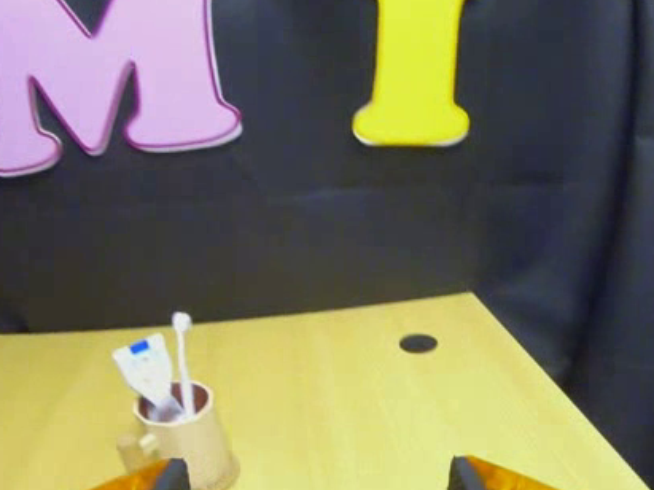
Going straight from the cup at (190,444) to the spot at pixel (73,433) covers twenty-two centimetres.
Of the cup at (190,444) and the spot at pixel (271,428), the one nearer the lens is the cup at (190,444).
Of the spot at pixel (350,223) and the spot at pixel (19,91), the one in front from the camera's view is the spot at pixel (19,91).
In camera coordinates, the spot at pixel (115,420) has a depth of fifty-six centimetres.
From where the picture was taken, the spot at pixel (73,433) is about fifty-three centimetres away.
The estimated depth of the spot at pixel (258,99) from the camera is sixty-three centimetres.
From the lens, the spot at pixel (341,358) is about sixty-nine centimetres away.
